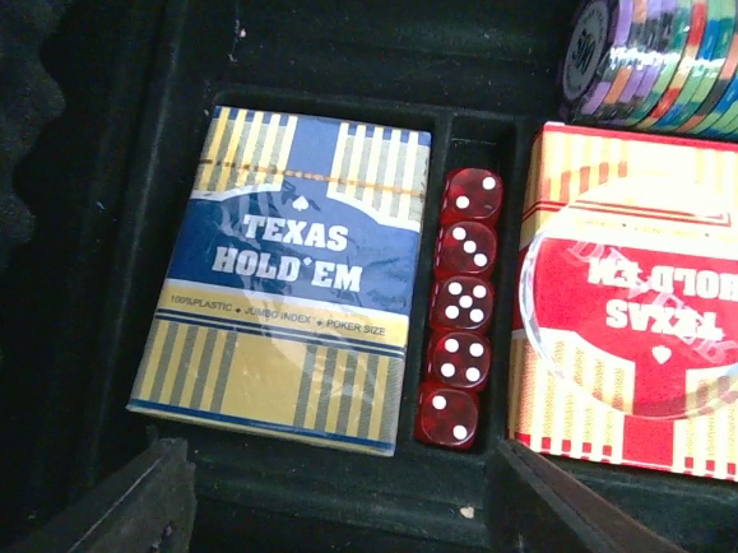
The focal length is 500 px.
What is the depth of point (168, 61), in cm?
13.8
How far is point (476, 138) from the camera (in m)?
0.16
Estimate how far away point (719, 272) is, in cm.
12.7
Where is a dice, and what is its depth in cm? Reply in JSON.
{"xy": [448, 410], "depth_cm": 13.8}
